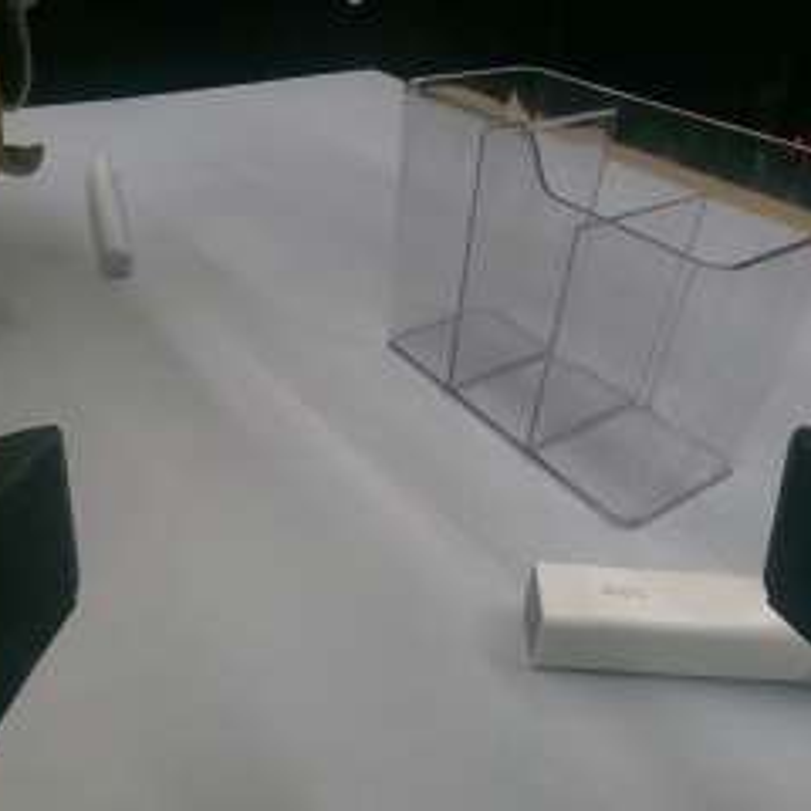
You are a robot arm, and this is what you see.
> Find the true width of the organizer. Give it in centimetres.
13.0
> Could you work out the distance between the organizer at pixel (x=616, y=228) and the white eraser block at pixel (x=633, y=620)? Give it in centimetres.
9.6
